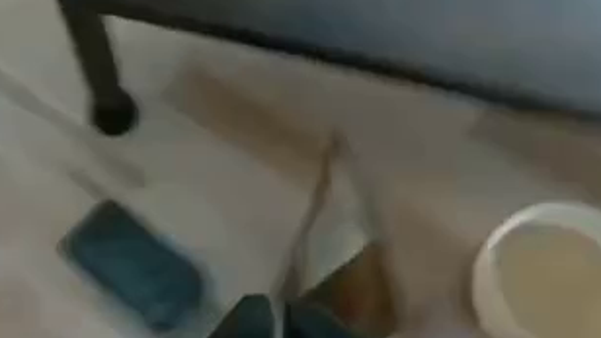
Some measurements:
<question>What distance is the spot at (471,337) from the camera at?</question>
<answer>23.5 centimetres</answer>
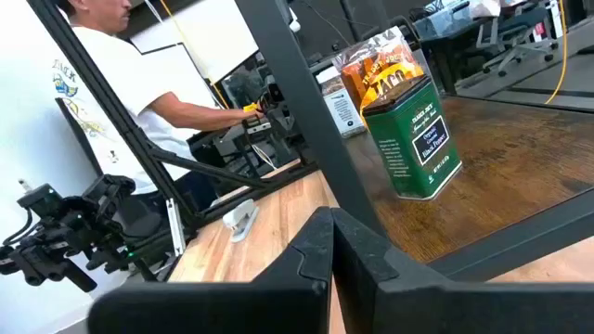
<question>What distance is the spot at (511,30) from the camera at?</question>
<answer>316.4 centimetres</answer>
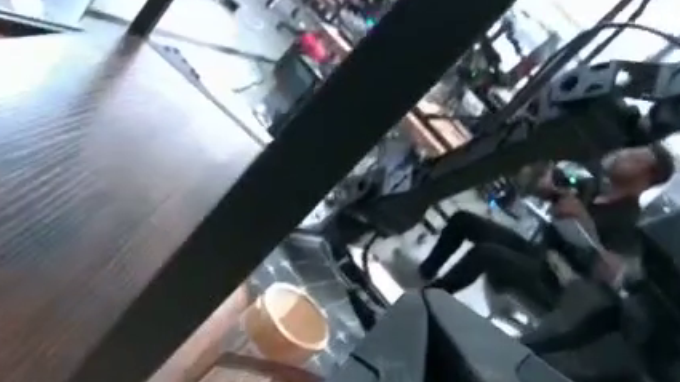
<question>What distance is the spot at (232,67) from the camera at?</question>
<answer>346.1 centimetres</answer>
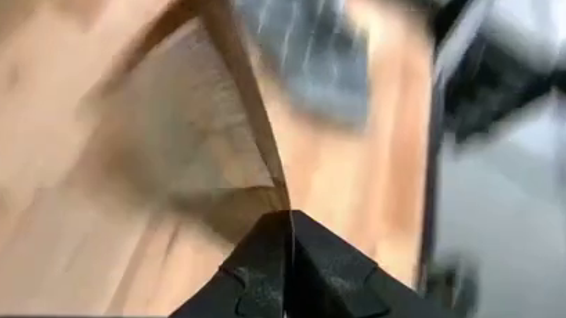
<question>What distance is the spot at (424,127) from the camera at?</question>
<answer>60.4 centimetres</answer>
